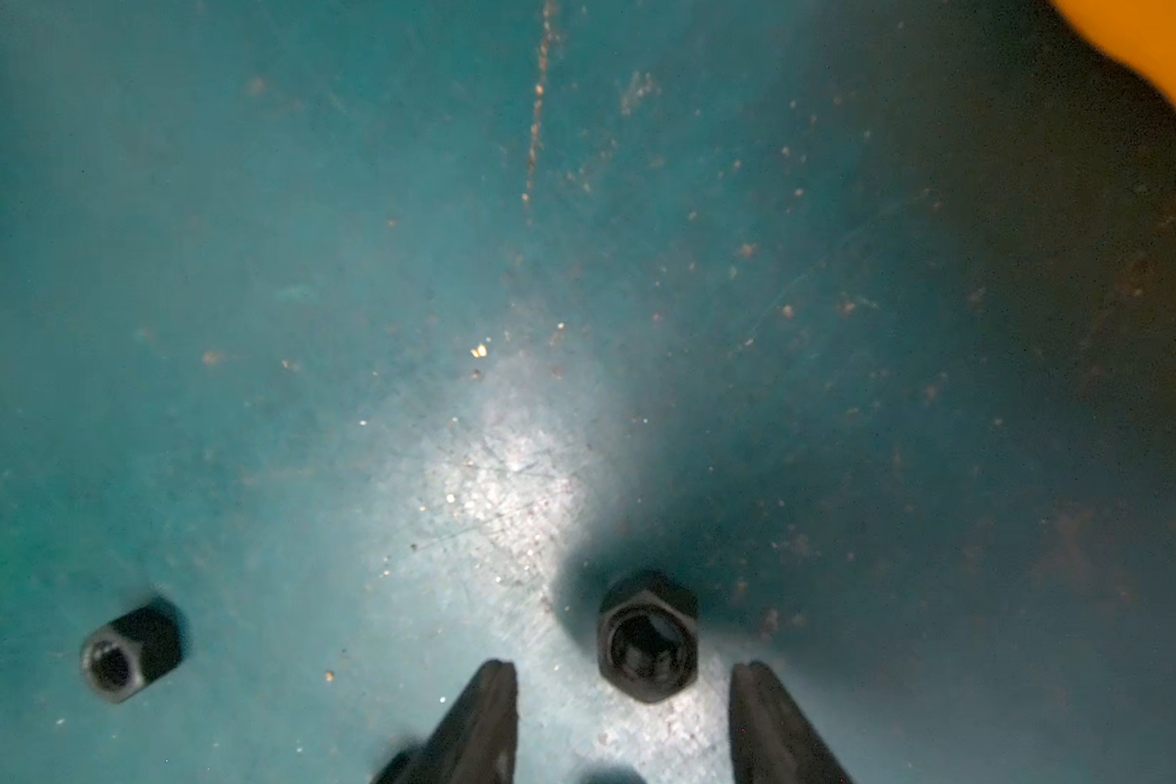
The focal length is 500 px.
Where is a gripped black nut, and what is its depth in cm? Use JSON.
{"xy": [133, 649], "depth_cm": 12.1}
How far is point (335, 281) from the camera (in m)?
0.115
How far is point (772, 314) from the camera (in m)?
0.101
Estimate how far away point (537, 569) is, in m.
0.114
